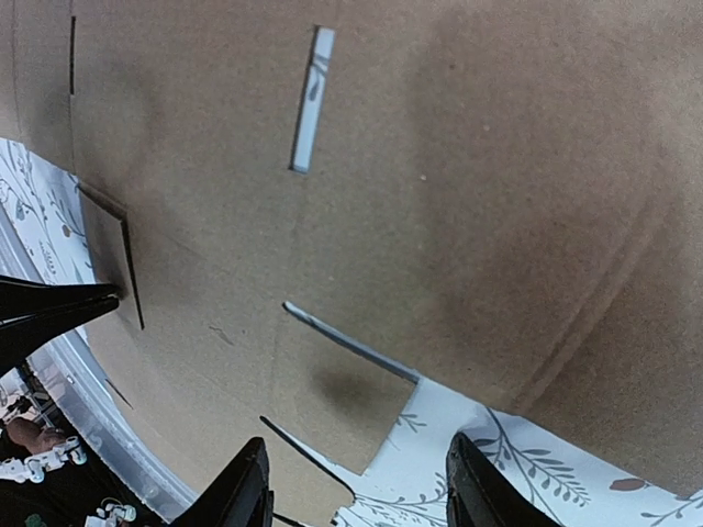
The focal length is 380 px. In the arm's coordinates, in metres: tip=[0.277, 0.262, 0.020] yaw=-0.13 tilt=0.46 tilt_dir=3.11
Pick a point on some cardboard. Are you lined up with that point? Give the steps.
Cardboard: pixel (491, 220)
Where the gripper would land: (375, 424)
Offset right in the picture ≈ 0.022 m
Offset up in the picture ≈ 0.066 m
Picture right, in the arm's axes = (cos(yaw), sin(yaw)) = (cos(-0.13), sin(-0.13)) = (0.992, -0.130)
Picture up, in the arm's axes = (-sin(yaw), cos(yaw)) = (0.130, 0.992)
Move = offset right × picture right + offset up × picture up = 0.022 × (0.992, -0.130) + 0.066 × (0.130, 0.992) = (0.030, 0.063) m
Goal = tip + move = (0.277, 0.262) + (0.030, 0.063) = (0.307, 0.325) m
Length of the move = √(0.030² + 0.063²) = 0.070 m
Lined up (within 0.02 m)? 0.070 ≥ 0.02, so no
